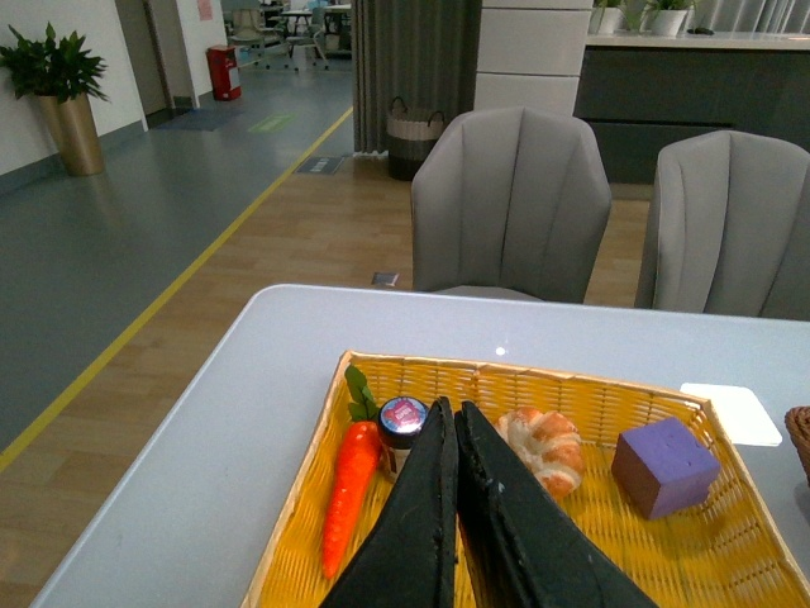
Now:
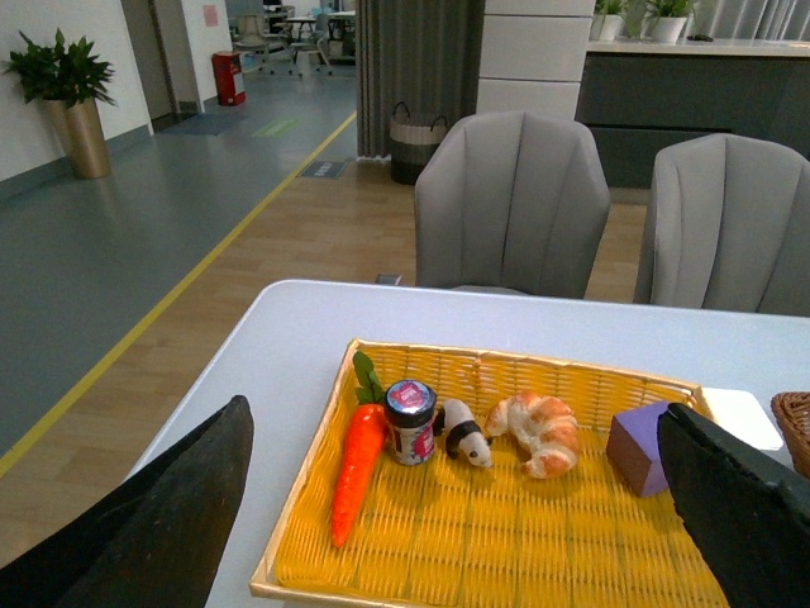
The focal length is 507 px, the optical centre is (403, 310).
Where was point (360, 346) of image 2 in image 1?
[352, 358]
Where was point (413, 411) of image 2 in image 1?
[408, 431]
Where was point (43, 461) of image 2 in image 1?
[34, 466]
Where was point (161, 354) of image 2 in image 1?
[155, 355]
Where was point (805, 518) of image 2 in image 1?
on the gripper
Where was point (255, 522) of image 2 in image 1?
[241, 548]
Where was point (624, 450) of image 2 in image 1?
[631, 470]
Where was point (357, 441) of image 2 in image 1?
[349, 462]
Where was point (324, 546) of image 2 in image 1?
[314, 577]
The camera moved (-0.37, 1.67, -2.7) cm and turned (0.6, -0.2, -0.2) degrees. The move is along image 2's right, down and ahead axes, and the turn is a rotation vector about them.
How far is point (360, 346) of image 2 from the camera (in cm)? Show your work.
Match in image 1: (352, 358)
Lens distortion: small
Corrected for the turn = (352, 358) rotated by (-0.6, 0.2, 0.2) degrees = (354, 363)
Disparity in y = 363 - 346 = 17 px
Pixels from centre = 363 - 310 = 53 px
Depth = (focal length · move down - pixels from centre · move ahead) / disparity = (507 · 1.67 - 53 · (-2.7)) / 17 = (846.69 - (-143.1)) / 17 = 989.79 / 17 = 58.2 cm
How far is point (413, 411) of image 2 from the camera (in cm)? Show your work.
Match in image 1: (408, 431)
Lens distortion: small
Corrected for the turn = (408, 431) rotated by (-0.6, 0.2, 0.2) degrees = (409, 437)
Disparity in y = 437 - 411 = 26 px
Pixels from centre = 437 - 310 = 127 px
Depth = (focal length · move down - pixels from centre · move ahead) / disparity = (507 · 1.67 - 127 · (-2.7)) / 26 = (846.69 - (-342.9)) / 26 = 1189.59 / 26 = 45.8 cm
